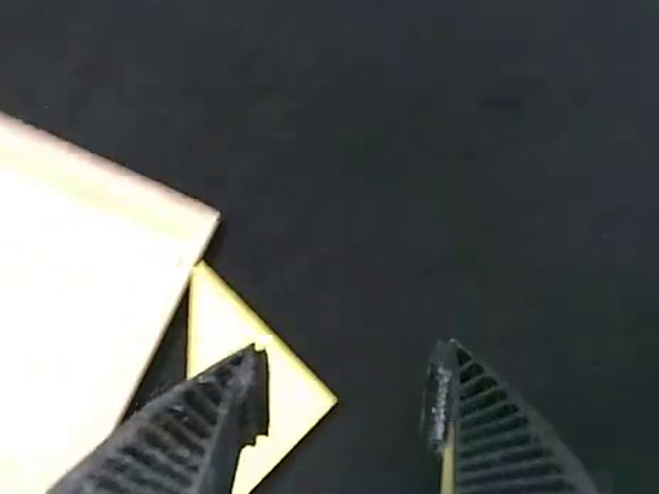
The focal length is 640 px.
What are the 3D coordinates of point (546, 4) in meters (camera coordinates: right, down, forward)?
(0.099, -0.111, 0.302)

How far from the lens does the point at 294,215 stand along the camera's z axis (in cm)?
24.5

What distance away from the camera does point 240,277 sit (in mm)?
234

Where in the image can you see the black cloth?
(546,141)

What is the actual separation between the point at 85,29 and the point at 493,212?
0.18 metres

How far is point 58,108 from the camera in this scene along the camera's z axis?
0.24 metres

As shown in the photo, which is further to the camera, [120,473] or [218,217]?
[218,217]

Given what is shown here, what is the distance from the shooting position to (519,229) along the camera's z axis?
26.3cm

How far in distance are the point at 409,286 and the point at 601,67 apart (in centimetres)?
14.2

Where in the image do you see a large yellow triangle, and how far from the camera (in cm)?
[220, 332], 22.4 cm

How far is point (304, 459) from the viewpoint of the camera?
0.721 ft

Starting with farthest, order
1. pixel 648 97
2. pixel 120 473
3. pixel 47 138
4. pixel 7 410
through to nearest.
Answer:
pixel 648 97
pixel 47 138
pixel 7 410
pixel 120 473

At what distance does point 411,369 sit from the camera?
23.6cm

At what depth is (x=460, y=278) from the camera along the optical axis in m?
0.25

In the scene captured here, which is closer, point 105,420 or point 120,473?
point 120,473

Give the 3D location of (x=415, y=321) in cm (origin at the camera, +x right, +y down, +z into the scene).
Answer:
(3.2, 2.8, 24.2)

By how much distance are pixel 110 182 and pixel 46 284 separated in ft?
0.14

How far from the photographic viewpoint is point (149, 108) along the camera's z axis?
0.813ft

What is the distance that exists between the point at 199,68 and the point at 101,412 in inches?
5.37

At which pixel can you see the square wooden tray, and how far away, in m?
[77,162], 0.232 m
